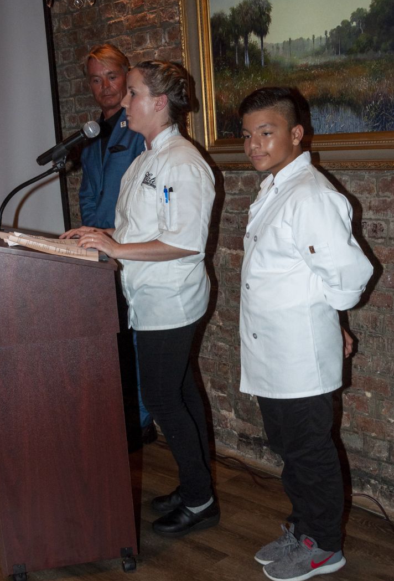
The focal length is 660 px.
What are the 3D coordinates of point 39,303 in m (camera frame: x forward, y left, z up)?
(1.94, 0.46, -0.04)

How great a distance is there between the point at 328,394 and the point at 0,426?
1016mm

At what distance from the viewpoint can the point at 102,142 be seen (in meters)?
3.16

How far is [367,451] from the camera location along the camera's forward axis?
8.75 ft

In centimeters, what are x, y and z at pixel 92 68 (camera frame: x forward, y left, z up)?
(314, 50, 105)

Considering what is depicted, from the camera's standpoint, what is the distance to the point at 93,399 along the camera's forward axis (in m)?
2.08

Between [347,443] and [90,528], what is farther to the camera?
[347,443]

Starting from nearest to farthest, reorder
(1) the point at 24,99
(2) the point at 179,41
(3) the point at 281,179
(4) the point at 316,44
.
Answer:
(3) the point at 281,179
(4) the point at 316,44
(2) the point at 179,41
(1) the point at 24,99

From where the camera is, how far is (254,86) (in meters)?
2.79

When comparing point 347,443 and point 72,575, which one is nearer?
point 72,575

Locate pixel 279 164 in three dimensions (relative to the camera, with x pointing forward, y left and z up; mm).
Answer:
(2044, -253, 389)

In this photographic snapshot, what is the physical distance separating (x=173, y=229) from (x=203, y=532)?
116cm

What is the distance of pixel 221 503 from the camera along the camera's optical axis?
2.69 m

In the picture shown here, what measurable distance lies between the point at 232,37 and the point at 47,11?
1.38 m

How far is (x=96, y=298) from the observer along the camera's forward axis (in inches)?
78.6

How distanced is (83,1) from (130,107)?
1.54m

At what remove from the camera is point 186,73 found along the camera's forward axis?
3026 mm

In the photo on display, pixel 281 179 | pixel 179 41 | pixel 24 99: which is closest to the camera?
pixel 281 179

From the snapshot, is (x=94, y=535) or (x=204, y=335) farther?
(x=204, y=335)

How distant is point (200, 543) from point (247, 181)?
4.99 feet

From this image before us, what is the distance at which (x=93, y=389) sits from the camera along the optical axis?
81.6 inches

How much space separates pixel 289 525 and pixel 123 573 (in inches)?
23.9

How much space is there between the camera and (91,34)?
3499 millimetres
